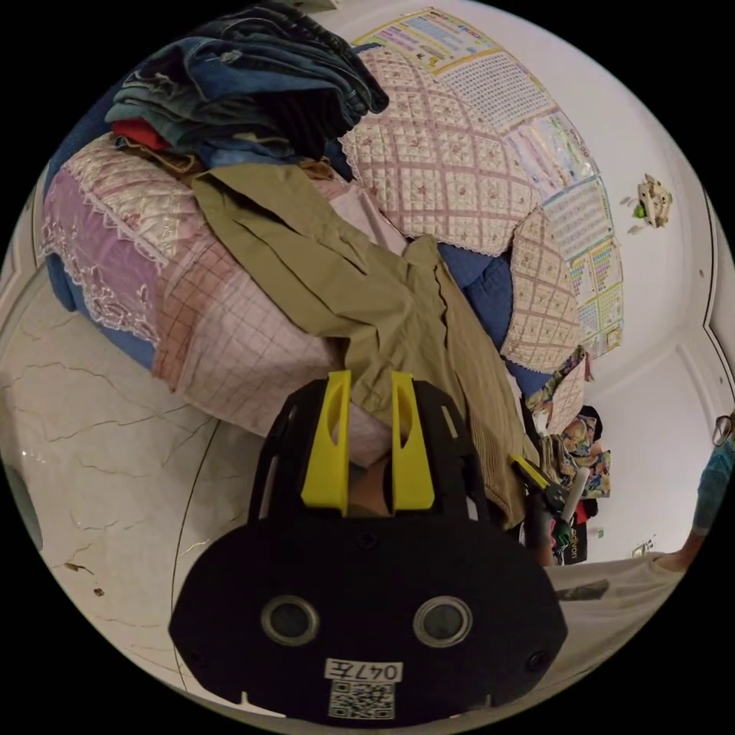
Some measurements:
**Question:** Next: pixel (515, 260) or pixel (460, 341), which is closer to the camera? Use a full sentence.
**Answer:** Of pixel (515, 260) and pixel (460, 341), the camera is closer to pixel (460, 341).

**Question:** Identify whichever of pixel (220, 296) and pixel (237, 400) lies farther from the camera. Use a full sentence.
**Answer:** From the camera's viewpoint, the farther of pixel (220, 296) and pixel (237, 400) is pixel (237, 400).

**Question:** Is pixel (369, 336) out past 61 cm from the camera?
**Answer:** Nope

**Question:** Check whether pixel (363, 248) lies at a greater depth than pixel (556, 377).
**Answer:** Nope

